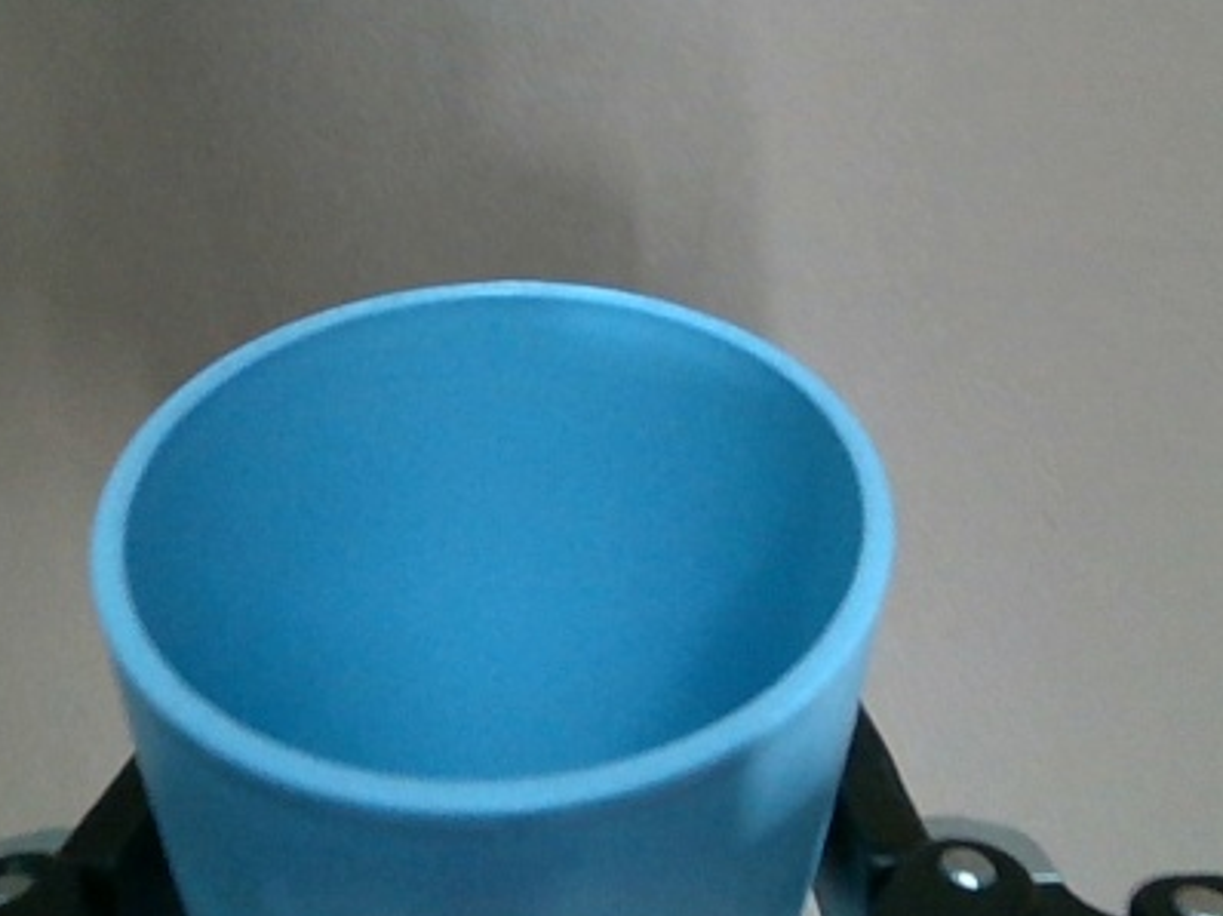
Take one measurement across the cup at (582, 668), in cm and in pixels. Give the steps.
True size: about 6.6 cm
Endpoints: (115, 668), (861, 668)
Apparent size = 861 - 115 = 746 px
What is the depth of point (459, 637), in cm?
16.4
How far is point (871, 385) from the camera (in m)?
0.201
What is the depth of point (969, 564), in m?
0.206
